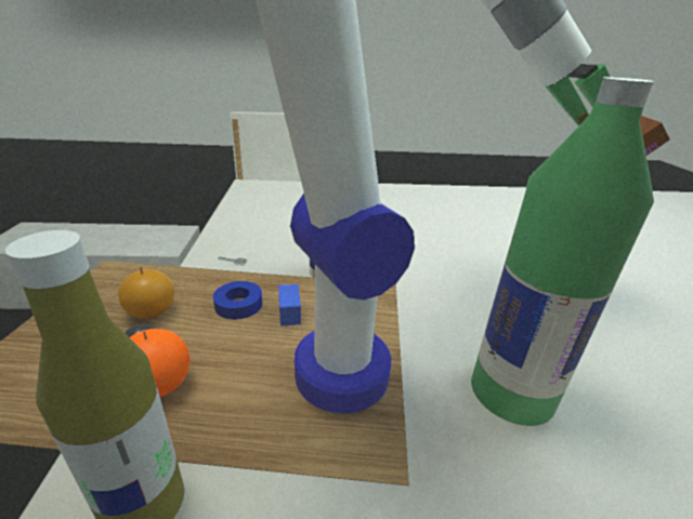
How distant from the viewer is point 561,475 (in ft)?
1.113

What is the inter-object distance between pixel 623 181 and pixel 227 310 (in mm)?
432

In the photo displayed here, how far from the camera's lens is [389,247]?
0.310 m

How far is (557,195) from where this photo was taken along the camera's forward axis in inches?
11.18

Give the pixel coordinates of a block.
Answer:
[289,305]

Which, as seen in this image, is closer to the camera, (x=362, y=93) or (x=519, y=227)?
(x=362, y=93)

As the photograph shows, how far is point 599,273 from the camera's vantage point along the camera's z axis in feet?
0.964

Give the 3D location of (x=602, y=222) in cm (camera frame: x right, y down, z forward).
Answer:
(18.3, -2.7, 27.4)

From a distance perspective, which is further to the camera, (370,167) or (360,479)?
(360,479)

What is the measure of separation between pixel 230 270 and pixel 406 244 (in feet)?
1.220

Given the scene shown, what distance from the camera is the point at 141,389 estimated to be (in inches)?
9.18

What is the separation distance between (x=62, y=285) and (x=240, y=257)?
450mm

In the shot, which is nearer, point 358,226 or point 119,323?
point 358,226

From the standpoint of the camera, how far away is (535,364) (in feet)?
1.132

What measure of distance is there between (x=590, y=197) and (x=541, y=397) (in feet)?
0.645

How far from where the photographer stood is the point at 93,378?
0.691 feet

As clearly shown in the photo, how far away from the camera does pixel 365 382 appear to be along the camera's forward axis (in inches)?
14.74

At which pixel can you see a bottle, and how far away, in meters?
[565, 257], 0.294 meters

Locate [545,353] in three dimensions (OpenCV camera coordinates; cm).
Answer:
(17.4, 8.2, 33.6)
